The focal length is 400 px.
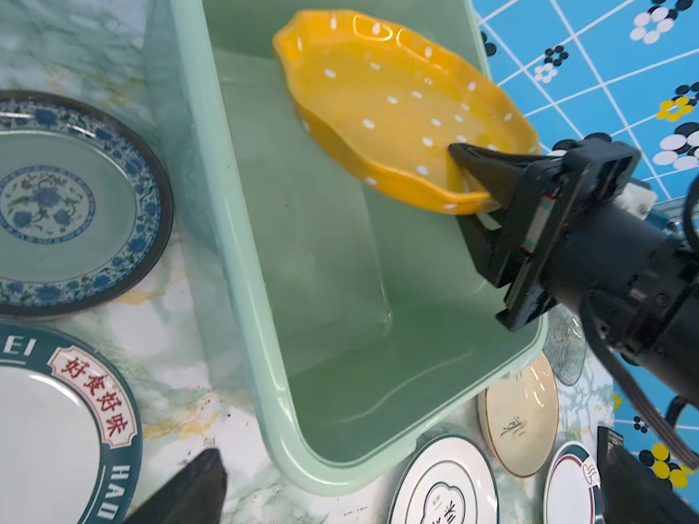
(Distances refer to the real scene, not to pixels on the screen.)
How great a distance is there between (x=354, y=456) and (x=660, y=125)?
2.573 ft

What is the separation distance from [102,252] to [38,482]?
14.8cm

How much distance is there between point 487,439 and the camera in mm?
522

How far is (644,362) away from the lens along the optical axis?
157 millimetres

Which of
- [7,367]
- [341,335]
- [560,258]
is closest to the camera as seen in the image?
[560,258]

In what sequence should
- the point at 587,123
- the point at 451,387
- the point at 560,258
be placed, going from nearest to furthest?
the point at 560,258 < the point at 451,387 < the point at 587,123

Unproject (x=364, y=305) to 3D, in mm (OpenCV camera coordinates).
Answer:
(22, 45, 463)

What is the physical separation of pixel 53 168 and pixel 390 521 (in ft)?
1.40

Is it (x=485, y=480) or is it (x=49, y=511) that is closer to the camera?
(x=49, y=511)

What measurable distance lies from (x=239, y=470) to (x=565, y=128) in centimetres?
74.5

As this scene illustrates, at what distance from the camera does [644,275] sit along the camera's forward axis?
152mm

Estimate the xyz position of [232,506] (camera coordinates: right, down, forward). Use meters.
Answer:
(-0.095, 0.193, 0.361)

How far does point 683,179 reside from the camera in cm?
73.7

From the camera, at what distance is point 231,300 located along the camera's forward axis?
7.99 inches

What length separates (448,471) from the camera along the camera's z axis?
0.49 metres

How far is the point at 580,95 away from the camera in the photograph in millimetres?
641

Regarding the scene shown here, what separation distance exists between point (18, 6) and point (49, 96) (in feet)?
0.24

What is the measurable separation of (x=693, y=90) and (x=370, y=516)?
2.492 ft

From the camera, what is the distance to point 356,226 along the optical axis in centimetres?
47.3

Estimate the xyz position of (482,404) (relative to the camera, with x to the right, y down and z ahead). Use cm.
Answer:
(18.5, 18.1, 52.6)

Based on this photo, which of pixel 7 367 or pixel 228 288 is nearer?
pixel 228 288

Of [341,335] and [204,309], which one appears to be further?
[341,335]

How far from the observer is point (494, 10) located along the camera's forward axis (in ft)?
1.84
